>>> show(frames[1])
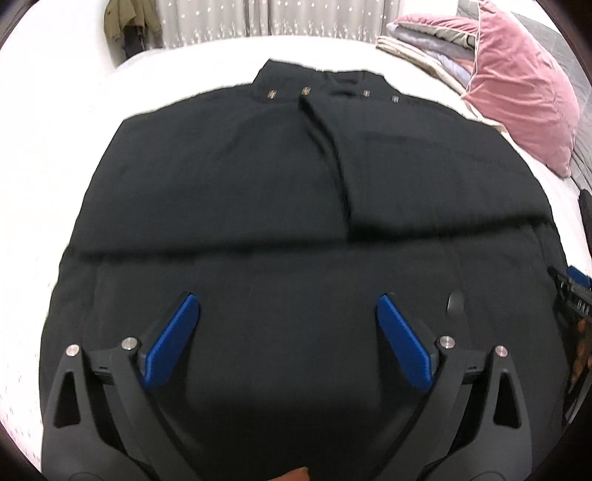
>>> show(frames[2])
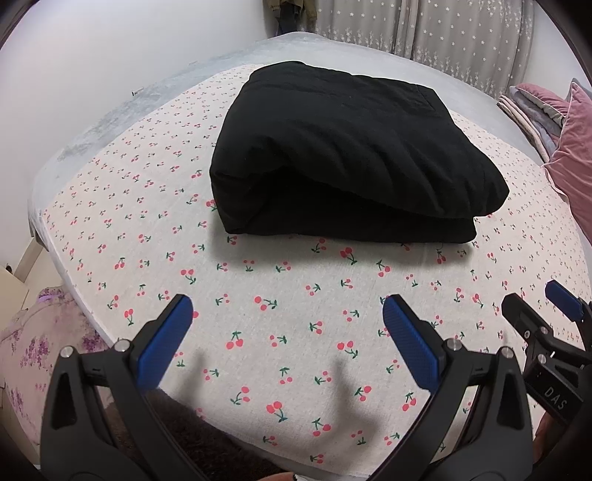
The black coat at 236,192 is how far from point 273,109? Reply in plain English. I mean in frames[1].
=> approx 13.5 cm
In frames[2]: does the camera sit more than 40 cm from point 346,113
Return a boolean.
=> False
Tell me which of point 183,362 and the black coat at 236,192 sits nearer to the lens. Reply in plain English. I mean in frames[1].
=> Pretty sure it's point 183,362.
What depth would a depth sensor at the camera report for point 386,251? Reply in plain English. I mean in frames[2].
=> Roughly 21.4 cm from the viewpoint.
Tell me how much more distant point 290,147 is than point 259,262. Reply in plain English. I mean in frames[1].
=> 4.7 cm more distance.
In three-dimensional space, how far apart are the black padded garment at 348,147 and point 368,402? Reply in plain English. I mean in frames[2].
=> It comes to 20.0 cm.
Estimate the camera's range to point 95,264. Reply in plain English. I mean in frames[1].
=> Looks like 12.7 cm.
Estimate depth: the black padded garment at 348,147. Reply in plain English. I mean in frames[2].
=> 15.5 cm.
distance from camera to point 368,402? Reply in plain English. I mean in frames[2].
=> It's roughly 13.9 cm from the lens.
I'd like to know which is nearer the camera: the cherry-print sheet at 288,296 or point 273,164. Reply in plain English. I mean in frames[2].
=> Point 273,164.
